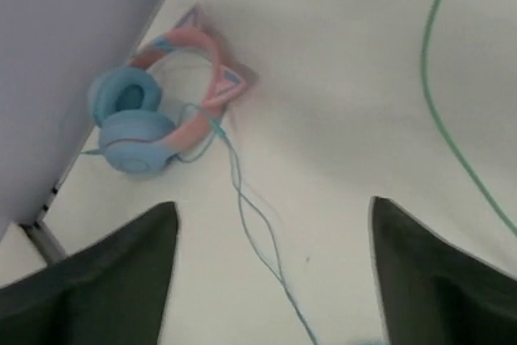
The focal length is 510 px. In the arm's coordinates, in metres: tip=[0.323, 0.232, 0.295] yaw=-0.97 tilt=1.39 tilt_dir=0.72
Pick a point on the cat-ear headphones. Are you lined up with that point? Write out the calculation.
Cat-ear headphones: pixel (141, 139)
Going straight down, the gripper lands at: (502, 321)
Error right in the image ≈ -0.326 m
Error up in the image ≈ 0.210 m
Image right, in the arm's axes = (cos(yaw), sin(yaw)) = (cos(-0.97), sin(-0.97)) = (0.565, -0.825)
Image up, in the arm's axes = (-sin(yaw), cos(yaw)) = (0.825, 0.565)
Move = error right * image right + error up * image up = -0.326 * (0.565, -0.825) + 0.210 * (0.825, 0.565) = (-0.011, 0.388) m
Target = tip + move = (0.323, 0.232) + (-0.011, 0.388) = (0.312, 0.620) m
Distance to move = sqrt((-0.011)^2 + 0.388^2) = 0.388 m
Lined up (within 0.02 m)? 0.388 >= 0.02, so no
